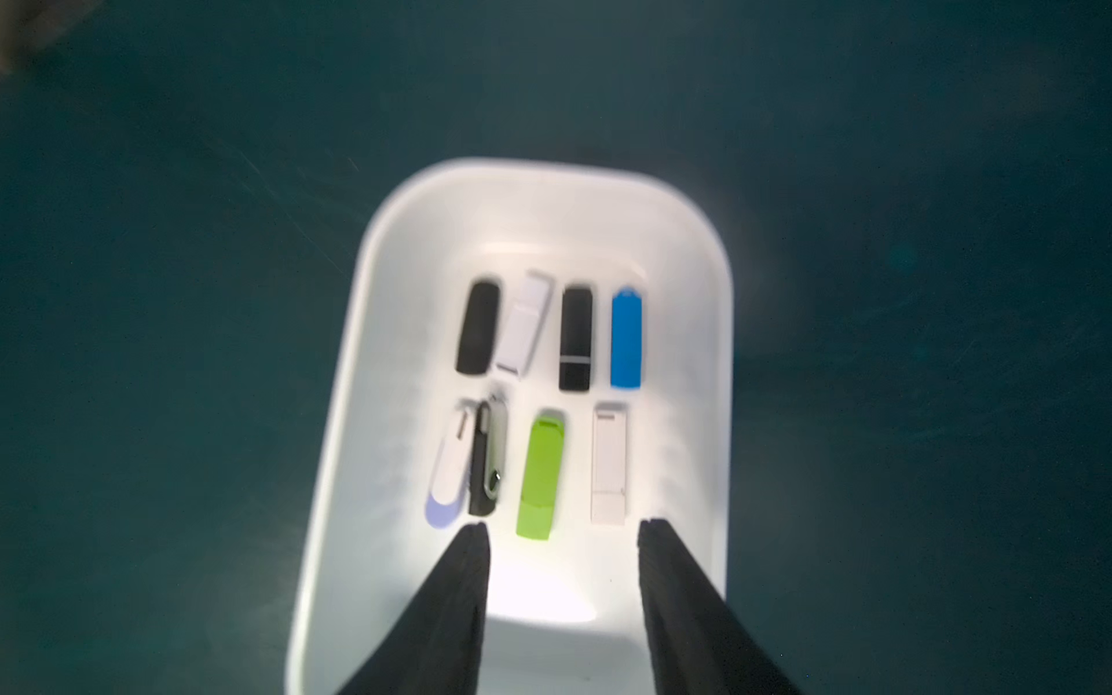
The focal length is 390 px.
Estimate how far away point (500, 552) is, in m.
0.215
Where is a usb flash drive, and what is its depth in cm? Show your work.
Location: (530, 302)
Endpoints: (506, 371), (540, 275)
Span in pixels = √((540 - 506)² + (371 - 275)²) = 102 px
Actual span ≈ 5.7 cm
Depth = focal length × actual span / span in pixels = 390 × 5.7 / 102 = 21.8 cm
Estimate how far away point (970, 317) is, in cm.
23.2
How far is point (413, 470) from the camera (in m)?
0.220
